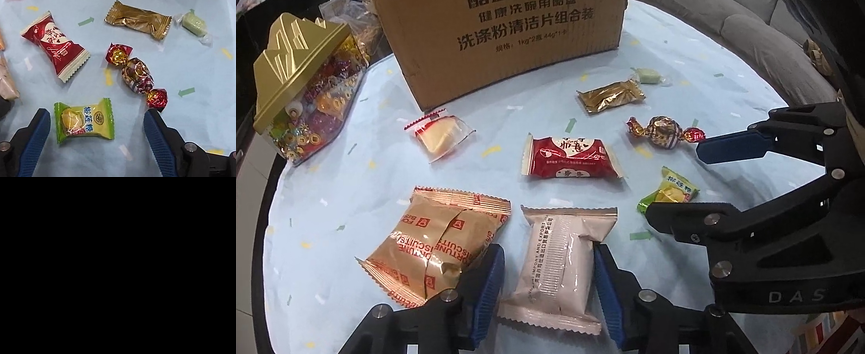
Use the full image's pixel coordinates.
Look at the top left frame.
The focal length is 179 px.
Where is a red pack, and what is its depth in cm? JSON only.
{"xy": [55, 49], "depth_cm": 13.6}
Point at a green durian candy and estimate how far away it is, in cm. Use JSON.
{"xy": [84, 121], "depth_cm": 11.7}
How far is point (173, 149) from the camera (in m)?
0.073
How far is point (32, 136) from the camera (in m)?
0.087
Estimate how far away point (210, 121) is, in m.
0.122
